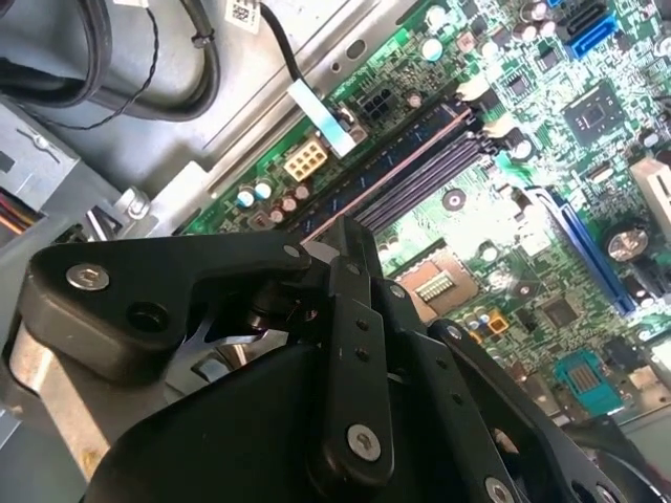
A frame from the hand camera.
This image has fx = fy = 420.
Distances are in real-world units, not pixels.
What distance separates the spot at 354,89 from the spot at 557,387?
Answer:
9 inches
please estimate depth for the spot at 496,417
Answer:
4 inches
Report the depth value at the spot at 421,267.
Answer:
9 inches
